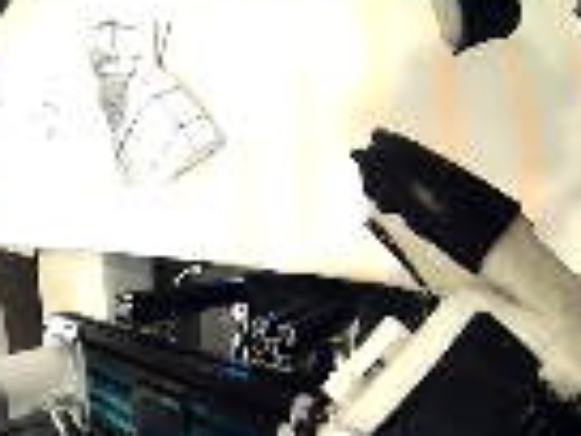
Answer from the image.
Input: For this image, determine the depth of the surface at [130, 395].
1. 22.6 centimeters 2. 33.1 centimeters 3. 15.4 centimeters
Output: 2
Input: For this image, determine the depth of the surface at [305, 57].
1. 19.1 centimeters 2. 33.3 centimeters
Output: 2
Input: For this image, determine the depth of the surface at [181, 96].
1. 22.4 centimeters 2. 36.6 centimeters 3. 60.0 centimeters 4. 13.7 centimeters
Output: 2
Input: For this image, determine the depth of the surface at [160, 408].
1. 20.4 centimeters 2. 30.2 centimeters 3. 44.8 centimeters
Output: 2
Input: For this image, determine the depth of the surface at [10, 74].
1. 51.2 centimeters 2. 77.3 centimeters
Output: 2
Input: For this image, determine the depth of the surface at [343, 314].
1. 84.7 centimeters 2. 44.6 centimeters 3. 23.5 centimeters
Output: 2
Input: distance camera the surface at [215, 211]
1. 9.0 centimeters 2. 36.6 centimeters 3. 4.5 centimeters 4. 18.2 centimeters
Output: 2
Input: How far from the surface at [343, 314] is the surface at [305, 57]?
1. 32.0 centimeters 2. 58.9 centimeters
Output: 1
